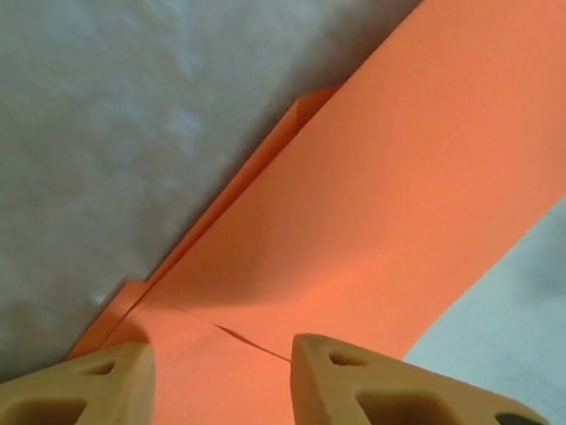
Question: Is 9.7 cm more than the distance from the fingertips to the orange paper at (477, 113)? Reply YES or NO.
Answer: YES

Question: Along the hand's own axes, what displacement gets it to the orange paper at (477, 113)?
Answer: right by 5.5 cm, up by 3.6 cm, forward by 3.4 cm

